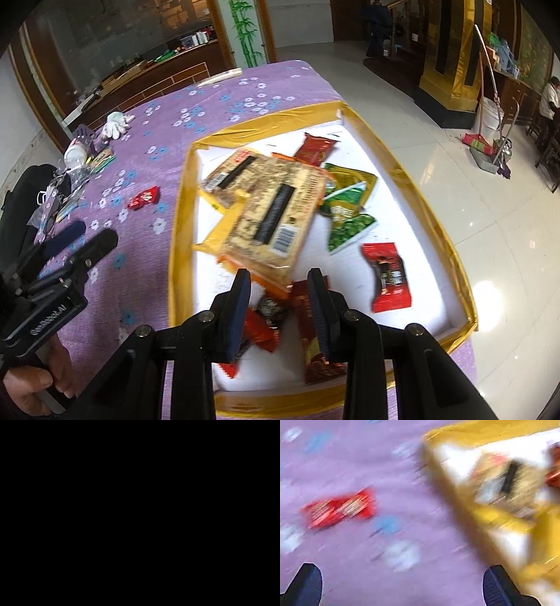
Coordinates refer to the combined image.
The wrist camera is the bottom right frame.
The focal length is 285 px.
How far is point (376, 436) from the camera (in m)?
0.346
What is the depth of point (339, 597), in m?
0.196
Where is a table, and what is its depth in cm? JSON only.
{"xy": [359, 432], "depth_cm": 35.2}
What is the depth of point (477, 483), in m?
0.260
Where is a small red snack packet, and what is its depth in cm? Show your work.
Location: (339, 508)
Endpoints: (306, 518), (373, 501)
Size in pixels = √((373 - 306)² + (518 - 501)²) = 69 px
Physical size ≈ 6.1 cm
Distance = focal length · physical size / size in pixels = 285 · 6.1 / 69 = 25.2 cm
